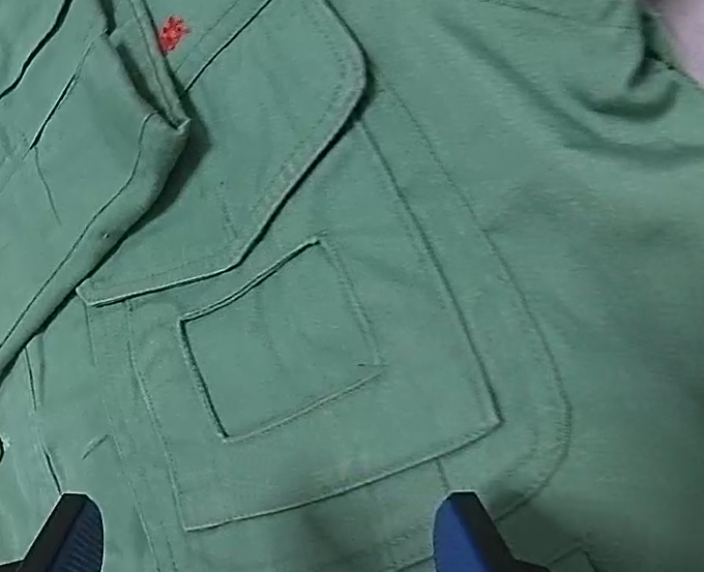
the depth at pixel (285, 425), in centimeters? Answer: 17.0 centimeters
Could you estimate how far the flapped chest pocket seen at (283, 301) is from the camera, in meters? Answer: 0.176 meters
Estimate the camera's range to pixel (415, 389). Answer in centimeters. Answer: 15.4 centimeters
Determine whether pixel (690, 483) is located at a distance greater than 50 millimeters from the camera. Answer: yes
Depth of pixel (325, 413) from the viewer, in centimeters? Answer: 16.4 centimeters
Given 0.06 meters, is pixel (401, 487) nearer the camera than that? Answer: no
